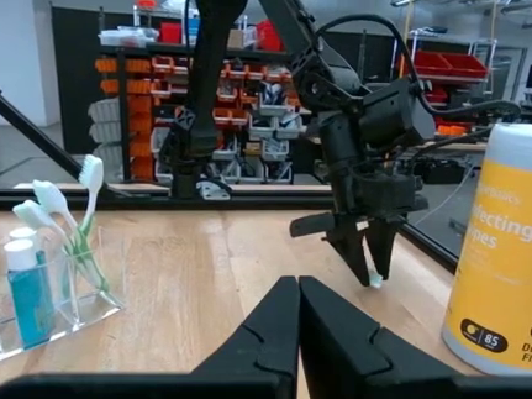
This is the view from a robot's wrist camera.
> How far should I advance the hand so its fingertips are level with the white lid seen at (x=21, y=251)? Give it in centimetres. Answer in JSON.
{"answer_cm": 20.3}
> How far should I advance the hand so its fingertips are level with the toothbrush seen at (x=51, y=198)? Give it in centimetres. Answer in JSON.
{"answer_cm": 18.8}
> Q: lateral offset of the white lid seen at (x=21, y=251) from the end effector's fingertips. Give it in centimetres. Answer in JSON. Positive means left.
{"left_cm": 20.6}
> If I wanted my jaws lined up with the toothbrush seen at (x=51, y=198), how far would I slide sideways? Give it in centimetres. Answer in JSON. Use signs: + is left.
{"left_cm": 16.5}
